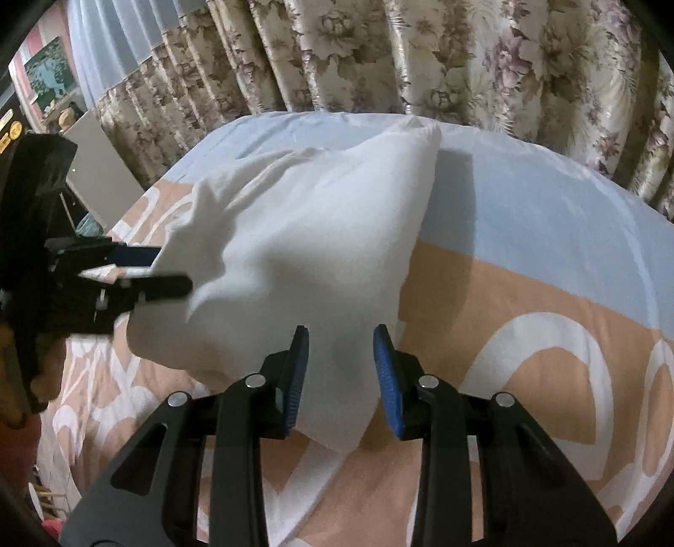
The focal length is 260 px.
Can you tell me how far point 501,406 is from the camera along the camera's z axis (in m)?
0.060

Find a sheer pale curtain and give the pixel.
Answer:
(101, 54)

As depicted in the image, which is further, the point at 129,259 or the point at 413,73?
the point at 413,73

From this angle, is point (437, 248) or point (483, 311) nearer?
point (483, 311)

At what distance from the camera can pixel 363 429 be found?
12.0cm

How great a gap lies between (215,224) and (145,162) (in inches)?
62.89

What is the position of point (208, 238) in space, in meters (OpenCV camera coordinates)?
(-0.107, -0.025, 0.198)

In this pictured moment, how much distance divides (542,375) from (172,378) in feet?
0.938

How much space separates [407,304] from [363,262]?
0.053 meters

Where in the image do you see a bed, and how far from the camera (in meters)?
(547, 235), 0.176 meters

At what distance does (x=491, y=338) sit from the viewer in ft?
0.482

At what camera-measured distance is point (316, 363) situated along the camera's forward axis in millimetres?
131

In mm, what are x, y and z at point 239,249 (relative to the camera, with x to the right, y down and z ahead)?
(-75, -15, 188)

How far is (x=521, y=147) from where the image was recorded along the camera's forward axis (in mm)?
263

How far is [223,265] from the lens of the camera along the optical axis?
18.7 cm

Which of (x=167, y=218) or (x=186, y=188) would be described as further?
(x=186, y=188)

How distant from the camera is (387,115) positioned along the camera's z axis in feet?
1.172

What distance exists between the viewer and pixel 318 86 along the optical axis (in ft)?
1.648

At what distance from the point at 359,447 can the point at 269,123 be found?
0.493 metres
